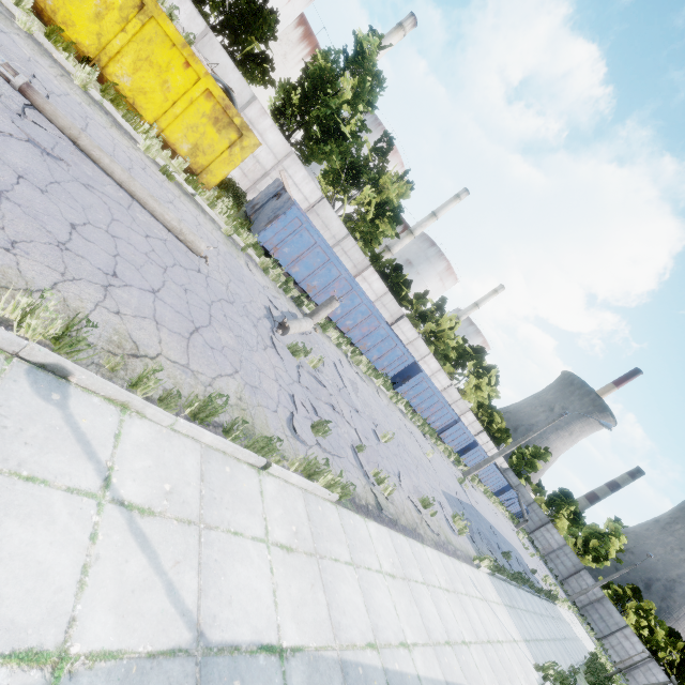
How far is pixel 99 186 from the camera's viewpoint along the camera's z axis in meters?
5.95

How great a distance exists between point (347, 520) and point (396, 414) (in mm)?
11930

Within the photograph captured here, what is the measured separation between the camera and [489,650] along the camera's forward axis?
26.4ft

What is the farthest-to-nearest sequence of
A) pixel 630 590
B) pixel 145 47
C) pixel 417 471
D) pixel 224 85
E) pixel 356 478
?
pixel 630 590, pixel 417 471, pixel 224 85, pixel 145 47, pixel 356 478

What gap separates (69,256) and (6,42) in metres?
5.81

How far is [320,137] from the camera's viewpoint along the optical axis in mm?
20375

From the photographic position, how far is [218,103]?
1058cm

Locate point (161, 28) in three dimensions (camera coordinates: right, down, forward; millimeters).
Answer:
(-4912, -8505, 9273)

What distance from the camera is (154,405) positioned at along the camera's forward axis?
3891mm

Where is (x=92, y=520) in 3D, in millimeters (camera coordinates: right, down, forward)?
(-1908, 1361, 2615)

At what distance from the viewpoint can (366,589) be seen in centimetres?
523

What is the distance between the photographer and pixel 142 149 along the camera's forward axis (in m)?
9.23

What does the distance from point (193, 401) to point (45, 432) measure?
1824 millimetres

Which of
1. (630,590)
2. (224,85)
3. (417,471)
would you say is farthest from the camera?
(630,590)

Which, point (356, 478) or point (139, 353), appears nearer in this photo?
point (139, 353)

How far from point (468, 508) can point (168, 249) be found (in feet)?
62.0

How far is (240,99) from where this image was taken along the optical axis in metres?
16.5

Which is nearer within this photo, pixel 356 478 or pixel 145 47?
pixel 356 478

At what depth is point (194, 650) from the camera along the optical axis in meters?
2.66

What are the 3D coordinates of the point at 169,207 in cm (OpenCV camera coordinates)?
(-419, -328, 830)

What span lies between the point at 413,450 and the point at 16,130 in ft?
50.9

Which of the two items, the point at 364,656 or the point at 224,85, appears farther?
the point at 224,85

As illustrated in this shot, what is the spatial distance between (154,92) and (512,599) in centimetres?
2165
